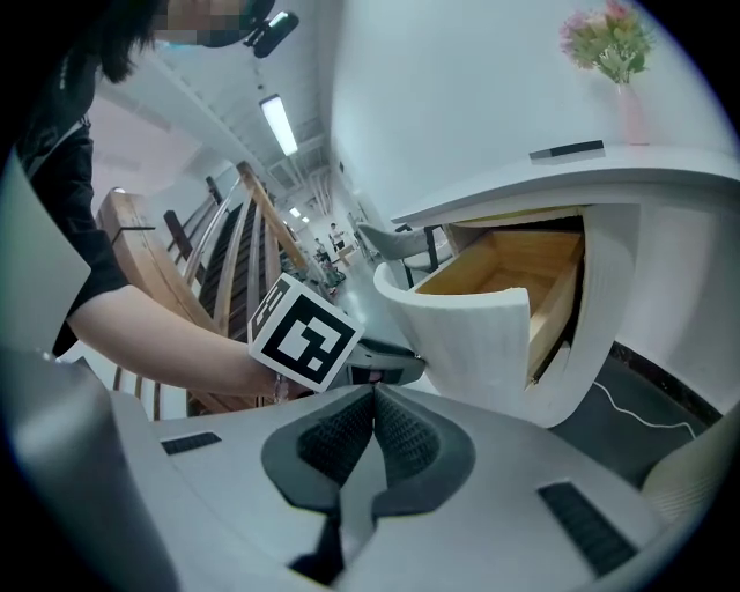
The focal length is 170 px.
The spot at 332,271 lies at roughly 361.7 cm from the camera.
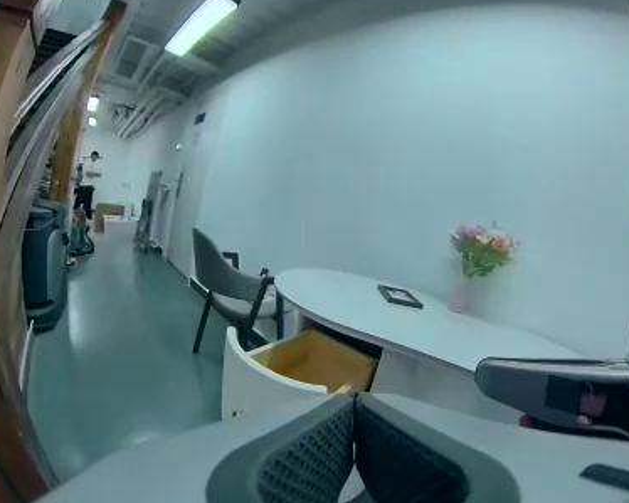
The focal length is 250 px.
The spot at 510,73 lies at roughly 76.4 cm from the camera.
